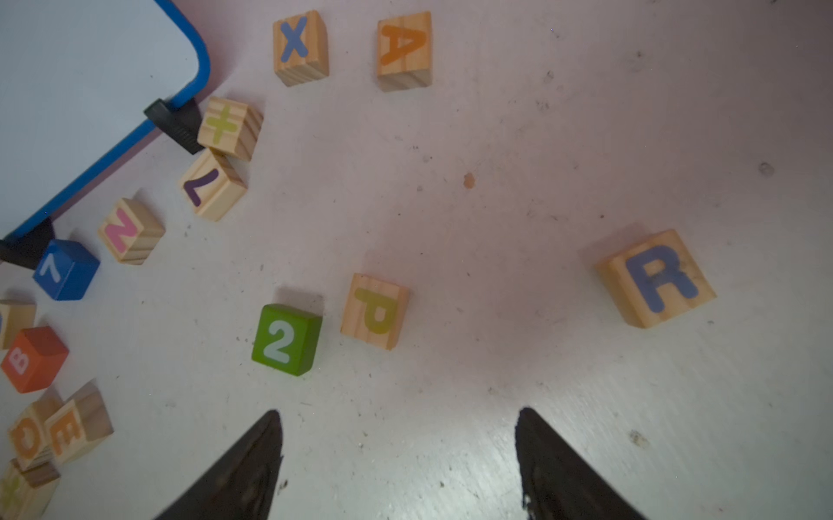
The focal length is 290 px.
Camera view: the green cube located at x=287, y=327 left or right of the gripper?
Left, that's it.

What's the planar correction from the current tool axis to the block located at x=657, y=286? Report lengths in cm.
The sideways and vertical offset from the gripper's axis to the block located at x=657, y=286 is 10.8 cm to the right and 2.2 cm up.

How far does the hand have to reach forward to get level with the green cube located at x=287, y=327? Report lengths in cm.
Approximately 6.5 cm.

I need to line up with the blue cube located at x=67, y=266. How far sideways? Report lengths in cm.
Roughly 23.7 cm to the left for the blue cube located at x=67, y=266.

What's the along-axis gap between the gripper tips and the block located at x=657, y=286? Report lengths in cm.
I'd say 4.6 cm.

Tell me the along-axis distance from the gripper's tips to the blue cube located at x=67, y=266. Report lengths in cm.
Around 11.4 cm forward.

